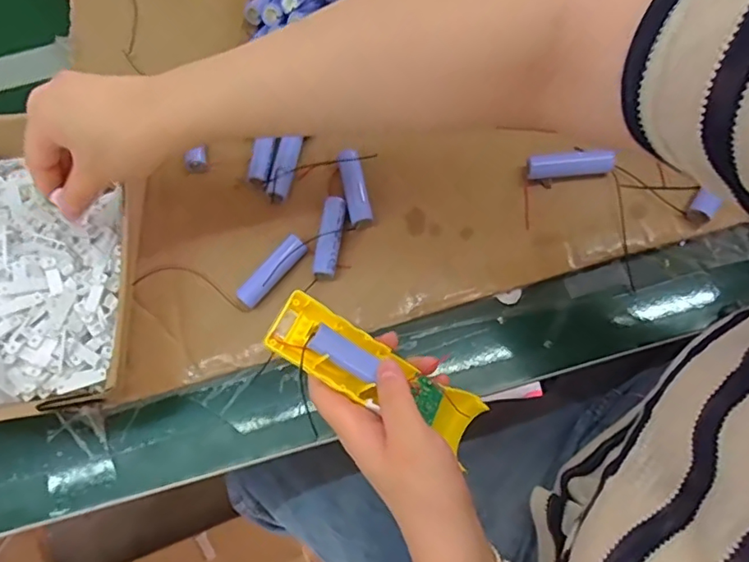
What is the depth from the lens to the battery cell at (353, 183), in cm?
45.1
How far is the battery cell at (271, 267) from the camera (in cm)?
43.4
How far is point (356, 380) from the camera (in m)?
0.36
